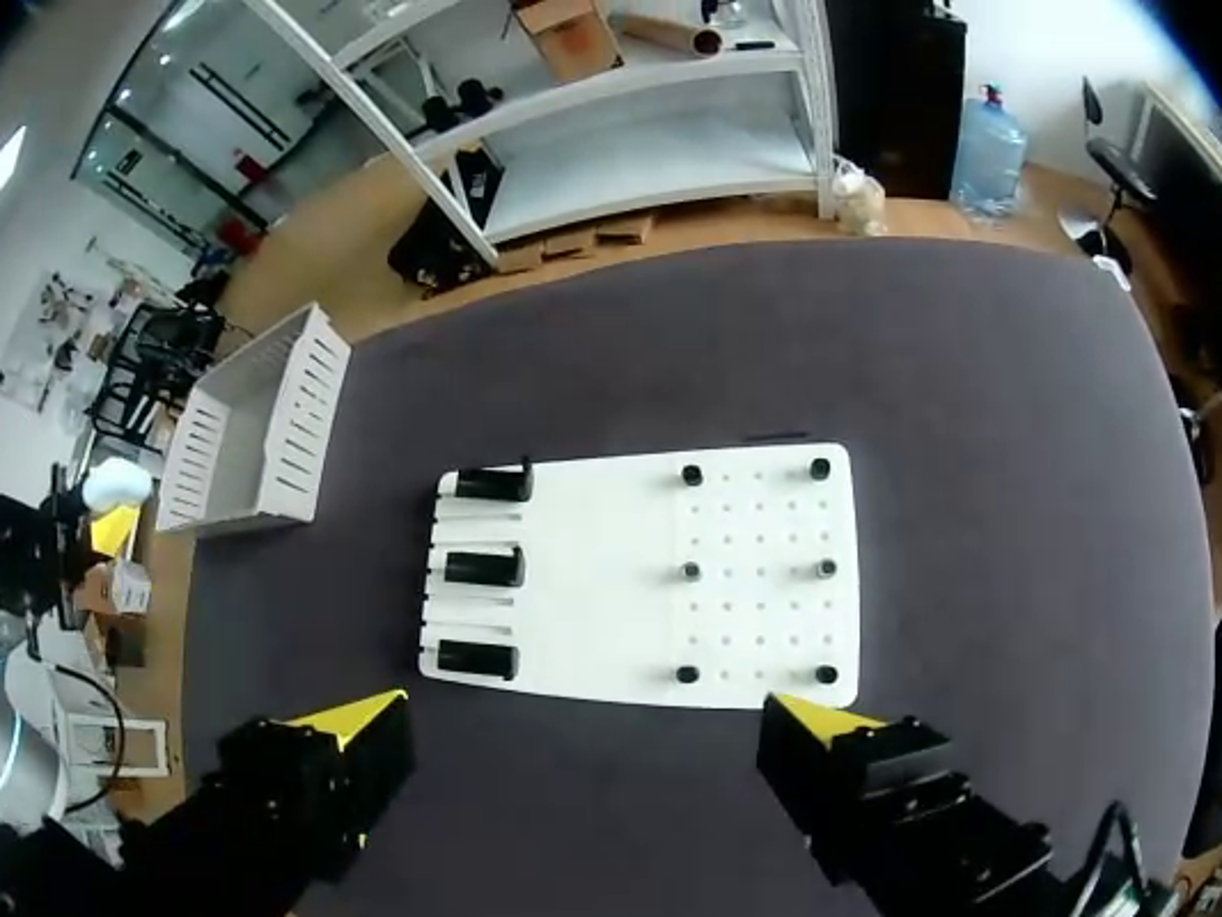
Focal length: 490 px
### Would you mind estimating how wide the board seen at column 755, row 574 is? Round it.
16 centimeters

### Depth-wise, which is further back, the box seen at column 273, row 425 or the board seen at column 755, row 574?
The box

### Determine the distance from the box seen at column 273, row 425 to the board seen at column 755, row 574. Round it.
43 centimeters

